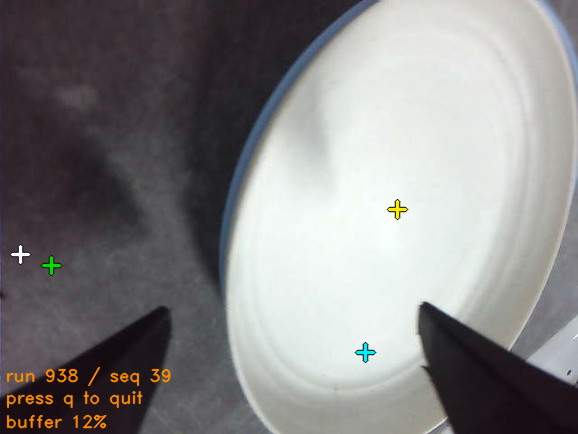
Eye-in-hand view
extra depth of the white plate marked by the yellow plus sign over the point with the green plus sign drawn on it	5.1 cm
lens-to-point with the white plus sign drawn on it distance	13.3 cm
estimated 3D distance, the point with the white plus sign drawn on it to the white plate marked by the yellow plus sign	14.8 cm
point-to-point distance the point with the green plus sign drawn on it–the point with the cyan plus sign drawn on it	14.8 cm
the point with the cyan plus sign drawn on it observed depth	21.1 cm
